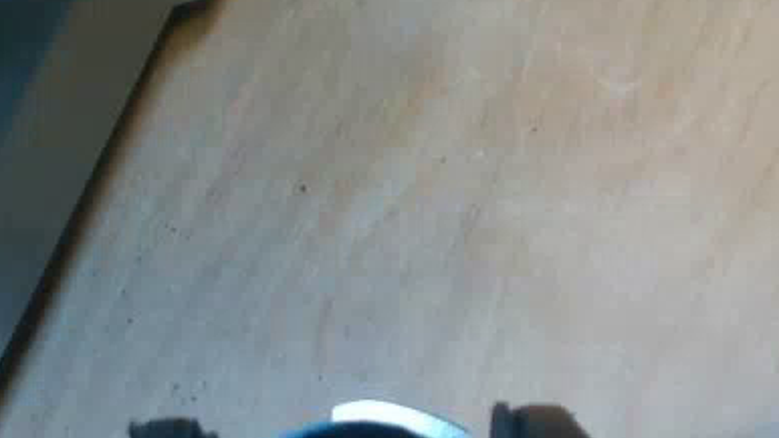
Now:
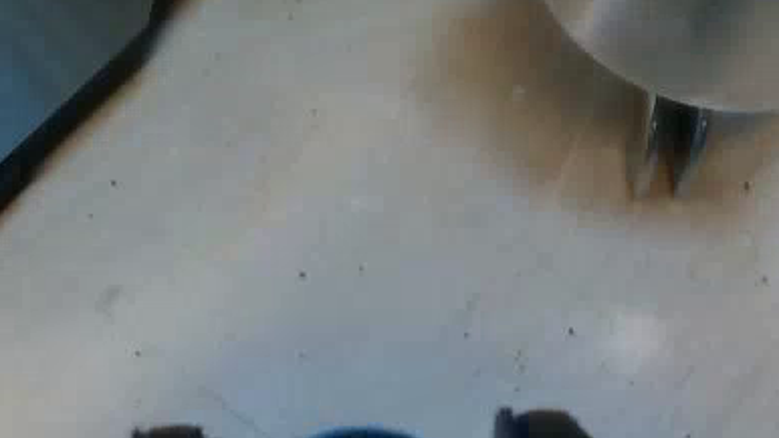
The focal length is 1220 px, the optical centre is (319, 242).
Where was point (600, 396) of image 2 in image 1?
out of view
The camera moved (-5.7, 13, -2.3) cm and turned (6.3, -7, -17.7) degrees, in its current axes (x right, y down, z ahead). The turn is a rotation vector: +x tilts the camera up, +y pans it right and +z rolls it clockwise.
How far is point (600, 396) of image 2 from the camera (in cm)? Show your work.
In image 1: out of view, so can't triangulate
Depth ≈ 19.6 cm
